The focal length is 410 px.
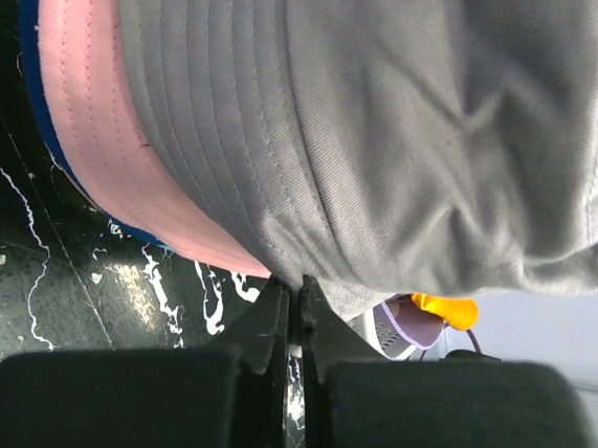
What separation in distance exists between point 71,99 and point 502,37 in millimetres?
116

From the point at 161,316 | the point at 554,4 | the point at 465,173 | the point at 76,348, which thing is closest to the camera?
the point at 554,4

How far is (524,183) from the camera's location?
0.098 m

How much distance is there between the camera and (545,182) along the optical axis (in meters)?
0.095

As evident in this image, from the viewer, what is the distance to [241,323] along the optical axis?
0.093m

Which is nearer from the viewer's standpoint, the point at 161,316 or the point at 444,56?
the point at 444,56

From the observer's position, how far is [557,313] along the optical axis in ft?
2.243

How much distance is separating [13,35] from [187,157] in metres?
0.152

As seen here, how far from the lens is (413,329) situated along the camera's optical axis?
1.488 ft

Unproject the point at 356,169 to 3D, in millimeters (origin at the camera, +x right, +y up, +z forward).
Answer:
(15, 14, 108)

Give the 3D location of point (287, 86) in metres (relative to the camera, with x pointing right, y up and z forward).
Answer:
(-0.003, 0.035, 0.104)

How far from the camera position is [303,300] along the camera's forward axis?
0.112m

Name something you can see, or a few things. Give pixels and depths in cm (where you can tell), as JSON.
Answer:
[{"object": "pink hat", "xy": [82, 99], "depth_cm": 12.1}, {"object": "blue-teal hat", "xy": [27, 16]}]

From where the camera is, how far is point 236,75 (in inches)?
4.15

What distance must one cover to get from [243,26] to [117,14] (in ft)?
0.128

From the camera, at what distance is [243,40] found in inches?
4.07

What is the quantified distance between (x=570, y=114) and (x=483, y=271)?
47mm

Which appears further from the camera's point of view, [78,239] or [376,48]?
[78,239]
